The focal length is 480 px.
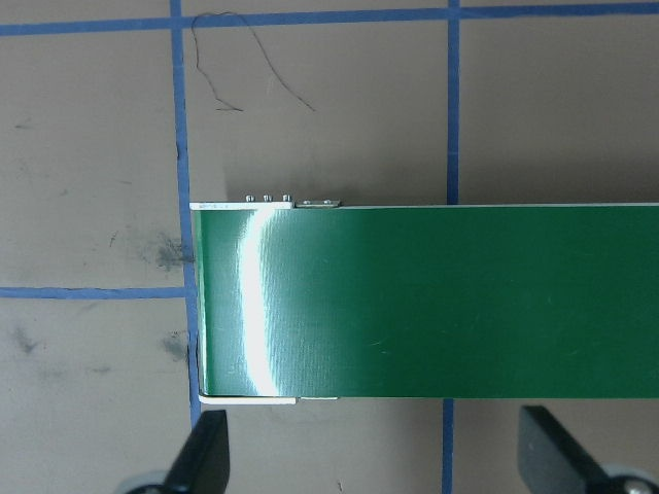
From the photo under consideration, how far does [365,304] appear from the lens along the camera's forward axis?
37.0 cm

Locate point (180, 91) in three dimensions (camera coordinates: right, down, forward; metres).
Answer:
(-0.137, -0.139, 0.425)

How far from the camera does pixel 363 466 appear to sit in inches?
18.09

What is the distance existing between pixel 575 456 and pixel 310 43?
1.263 feet

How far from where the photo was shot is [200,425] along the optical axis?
133 millimetres

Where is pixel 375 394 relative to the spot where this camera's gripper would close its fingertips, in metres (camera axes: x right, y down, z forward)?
(0.020, 0.058, 0.213)

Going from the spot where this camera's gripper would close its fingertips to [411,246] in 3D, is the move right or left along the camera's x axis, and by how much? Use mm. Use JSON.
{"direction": "right", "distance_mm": 47}

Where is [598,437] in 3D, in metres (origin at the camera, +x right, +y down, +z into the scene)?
(0.248, 0.180, 0.445)

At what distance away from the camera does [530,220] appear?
0.357m

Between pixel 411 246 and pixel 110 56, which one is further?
pixel 110 56

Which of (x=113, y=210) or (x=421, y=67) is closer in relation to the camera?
(x=421, y=67)

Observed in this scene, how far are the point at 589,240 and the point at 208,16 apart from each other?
14.36 inches

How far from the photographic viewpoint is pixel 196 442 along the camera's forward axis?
124 mm

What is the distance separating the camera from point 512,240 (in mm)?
360

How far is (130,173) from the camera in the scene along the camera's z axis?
0.436 meters

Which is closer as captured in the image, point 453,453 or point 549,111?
point 549,111

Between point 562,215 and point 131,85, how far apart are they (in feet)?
1.245

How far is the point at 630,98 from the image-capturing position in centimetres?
40.7

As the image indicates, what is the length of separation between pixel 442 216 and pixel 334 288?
9.9 cm

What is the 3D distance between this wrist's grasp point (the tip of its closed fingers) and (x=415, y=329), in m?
0.215

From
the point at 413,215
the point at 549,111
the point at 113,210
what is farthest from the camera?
the point at 113,210

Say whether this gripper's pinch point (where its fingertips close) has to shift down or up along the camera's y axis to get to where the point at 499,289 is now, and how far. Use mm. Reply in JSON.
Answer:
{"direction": "up", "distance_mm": 25}

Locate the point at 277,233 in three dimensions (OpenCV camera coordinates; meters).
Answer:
(-0.044, -0.010, 0.366)

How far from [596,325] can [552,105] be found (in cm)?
18.9

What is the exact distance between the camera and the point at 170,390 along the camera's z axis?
0.460 m

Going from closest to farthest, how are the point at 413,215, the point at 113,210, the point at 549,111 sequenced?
the point at 413,215 < the point at 549,111 < the point at 113,210

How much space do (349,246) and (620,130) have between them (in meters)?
0.260
